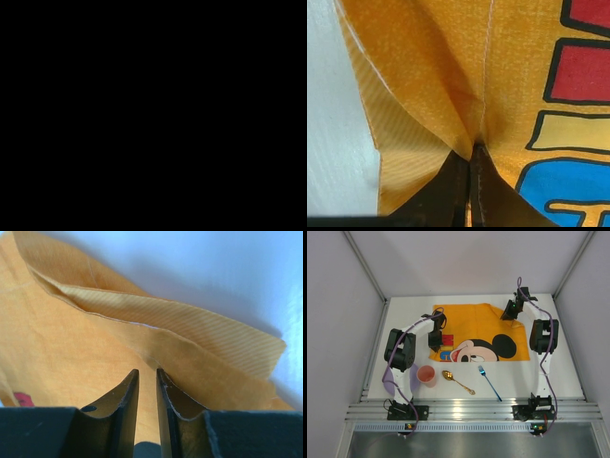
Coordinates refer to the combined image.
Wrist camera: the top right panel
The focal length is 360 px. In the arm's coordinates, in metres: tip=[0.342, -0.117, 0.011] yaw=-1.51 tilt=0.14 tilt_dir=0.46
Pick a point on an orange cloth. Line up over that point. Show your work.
Orange cloth: at (435, 32)
Going straight down, the gripper lands at: (469, 153)
Error right in the image ≈ -0.008 m
Error up in the image ≈ 0.061 m
Image right, in the arm's axes = (cos(yaw), sin(yaw)) = (cos(-1.51), sin(-1.51)) = (0.061, -0.998)
Image up, in the arm's axes = (-sin(yaw), cos(yaw)) = (0.998, 0.061)
Move = error right × image right + error up × image up = -0.008 × (0.061, -0.998) + 0.061 × (0.998, 0.061) = (0.060, 0.012) m
Target = tip + move = (0.342, -0.117) + (0.060, 0.012) = (0.402, -0.105) m
Distance to move = √(0.060² + 0.012²) = 0.061 m
Lined up to begin with (within 0.02 m)? 0.061 ≥ 0.02, so no
